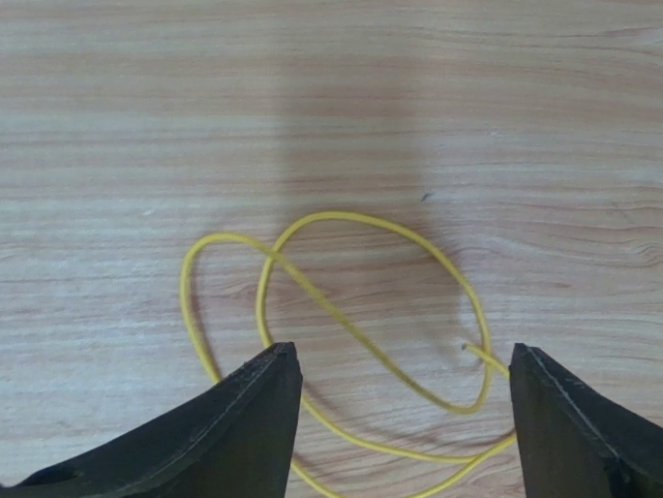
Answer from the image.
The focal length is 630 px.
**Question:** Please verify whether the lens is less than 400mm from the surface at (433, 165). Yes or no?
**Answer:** yes

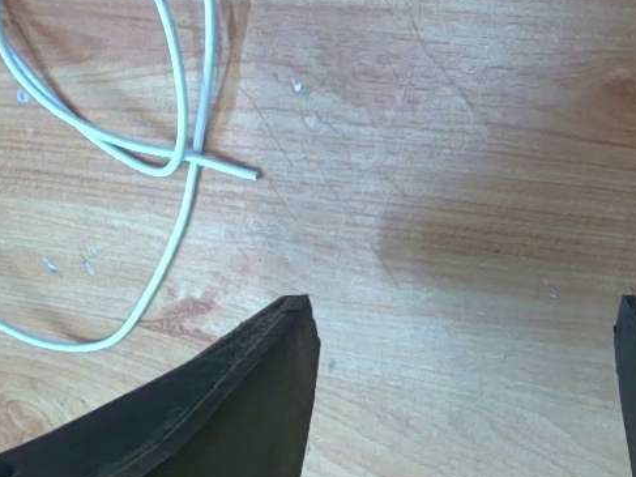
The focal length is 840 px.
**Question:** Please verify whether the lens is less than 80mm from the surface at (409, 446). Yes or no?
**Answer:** no

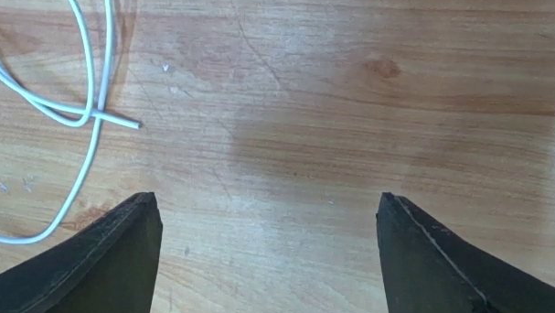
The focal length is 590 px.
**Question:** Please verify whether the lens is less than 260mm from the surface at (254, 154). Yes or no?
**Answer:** yes

